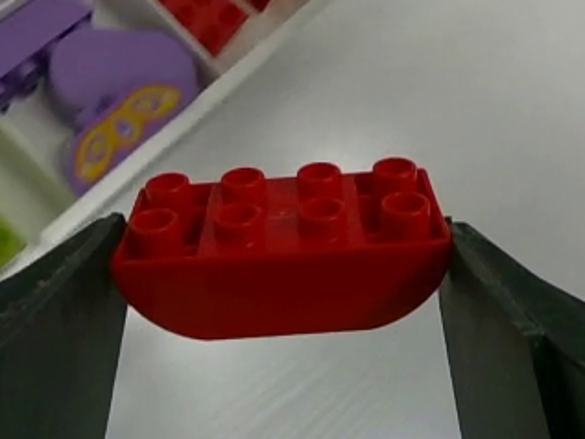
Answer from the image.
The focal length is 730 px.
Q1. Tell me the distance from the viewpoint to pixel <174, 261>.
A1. ~0.132 metres

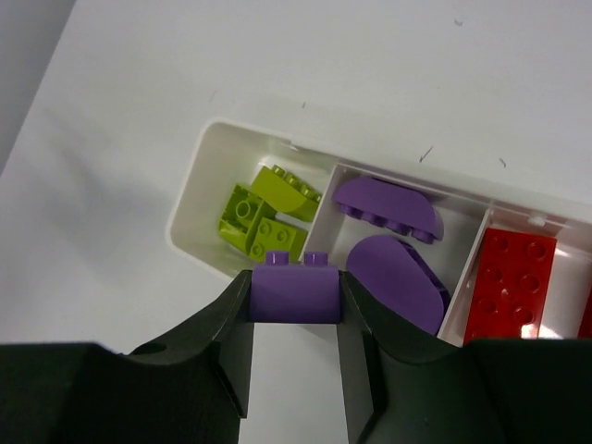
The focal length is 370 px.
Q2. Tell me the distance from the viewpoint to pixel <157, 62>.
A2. ~0.387 metres

